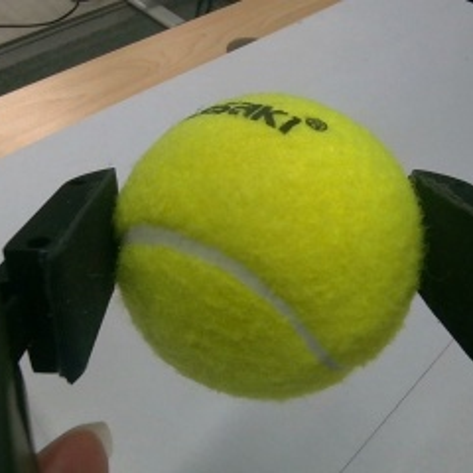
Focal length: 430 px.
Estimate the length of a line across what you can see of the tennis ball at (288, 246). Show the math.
Physical size: about 6.6 cm
Edges: (121, 246), (422, 246)
Size in the image = 422 - 121 = 301 px
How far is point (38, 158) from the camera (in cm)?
31.3
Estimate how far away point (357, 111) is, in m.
0.361
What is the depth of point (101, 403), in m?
0.211
